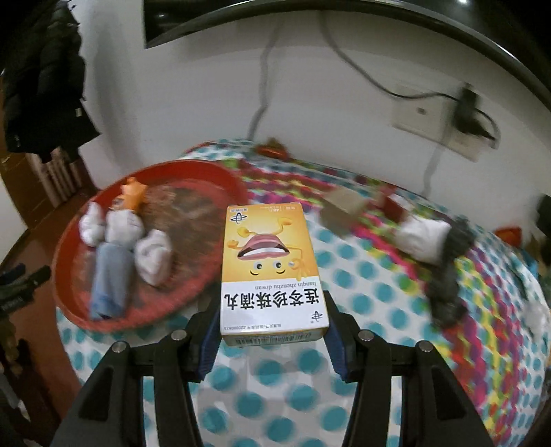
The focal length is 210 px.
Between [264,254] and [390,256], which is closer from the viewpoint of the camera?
[264,254]

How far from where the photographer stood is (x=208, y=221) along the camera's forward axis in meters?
0.290

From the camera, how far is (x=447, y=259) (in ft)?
0.590

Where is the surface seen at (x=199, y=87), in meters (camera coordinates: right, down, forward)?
(-0.177, -0.373, 0.406)

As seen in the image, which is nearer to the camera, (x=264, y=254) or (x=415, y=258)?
(x=264, y=254)

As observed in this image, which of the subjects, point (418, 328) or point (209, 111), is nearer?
point (418, 328)

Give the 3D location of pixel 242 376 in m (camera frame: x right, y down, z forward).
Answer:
(-0.024, 0.119, 0.153)

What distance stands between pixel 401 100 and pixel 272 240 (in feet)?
1.087

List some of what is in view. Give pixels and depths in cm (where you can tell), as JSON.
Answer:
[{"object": "yellow medicine box", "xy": [270, 272], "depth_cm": 10.8}, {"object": "round red tray", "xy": [65, 247]}, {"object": "red box", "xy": [391, 203], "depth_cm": 27.6}, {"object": "white sock roll", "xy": [421, 239], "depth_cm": 21.0}, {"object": "tan box", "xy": [342, 206], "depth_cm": 24.0}, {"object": "black plastic bag", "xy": [447, 275], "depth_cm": 16.9}]

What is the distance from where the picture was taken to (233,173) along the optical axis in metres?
0.307

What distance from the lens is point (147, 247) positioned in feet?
0.699

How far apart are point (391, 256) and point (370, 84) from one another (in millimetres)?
279

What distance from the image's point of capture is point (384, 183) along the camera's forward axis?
353 mm

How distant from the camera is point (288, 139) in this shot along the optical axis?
0.409 meters

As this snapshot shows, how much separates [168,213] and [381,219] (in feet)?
1.077

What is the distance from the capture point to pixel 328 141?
37.0cm

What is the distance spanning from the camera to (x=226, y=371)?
0.510ft

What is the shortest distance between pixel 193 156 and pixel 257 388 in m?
0.419
